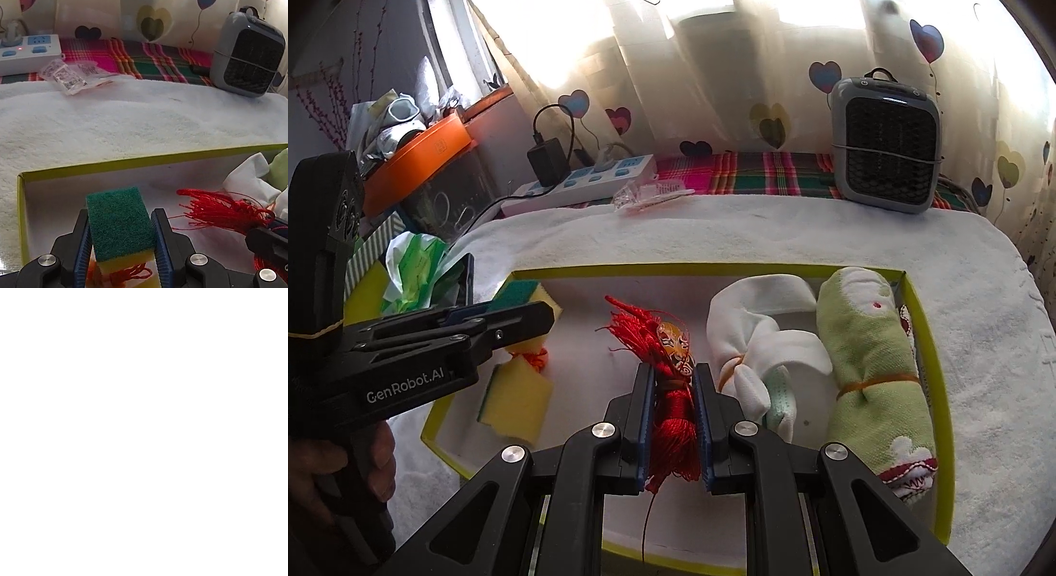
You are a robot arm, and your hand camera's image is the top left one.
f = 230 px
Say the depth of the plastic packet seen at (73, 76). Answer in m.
0.237 metres
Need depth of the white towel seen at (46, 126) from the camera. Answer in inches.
8.0 inches
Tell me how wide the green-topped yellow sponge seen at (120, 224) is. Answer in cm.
2.8 centimetres
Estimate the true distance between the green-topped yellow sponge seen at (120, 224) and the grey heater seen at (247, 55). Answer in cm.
32.2 centimetres
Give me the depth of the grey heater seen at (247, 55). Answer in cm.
28.6 centimetres
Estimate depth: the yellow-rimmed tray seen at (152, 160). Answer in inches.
6.3 inches
